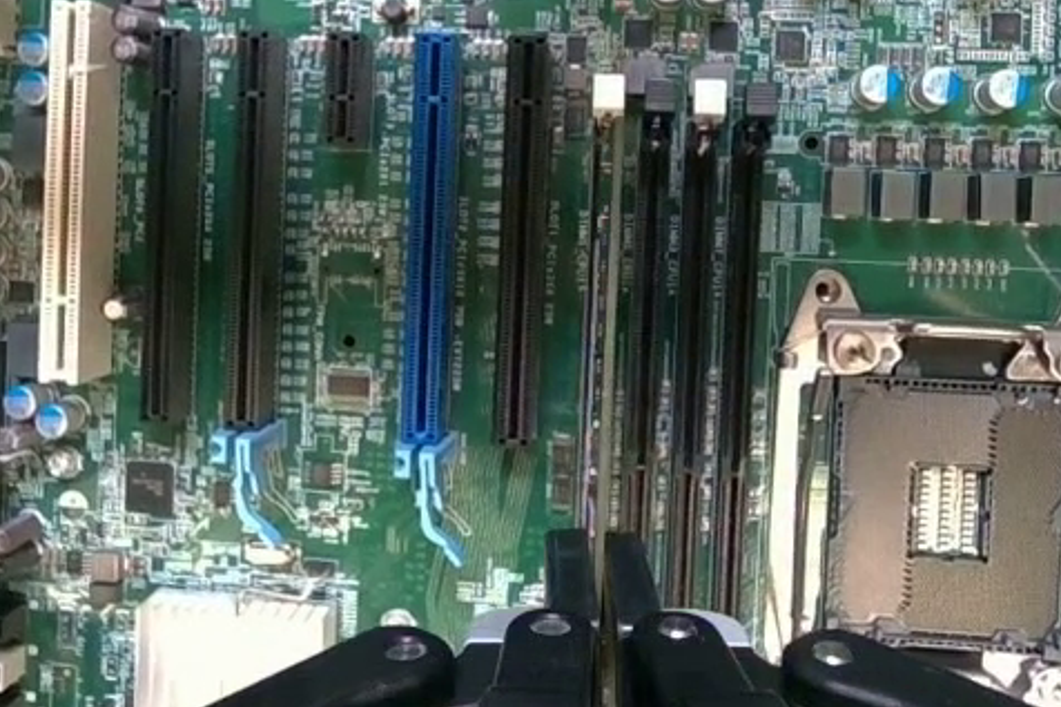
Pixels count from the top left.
How far should the jaws open to grab the empty processor socket? Answer: 2 inches
For the log: distance between the empty processor socket at pixel (952, 485) and the motherboard at pixel (351, 286)? Answer: 6 inches
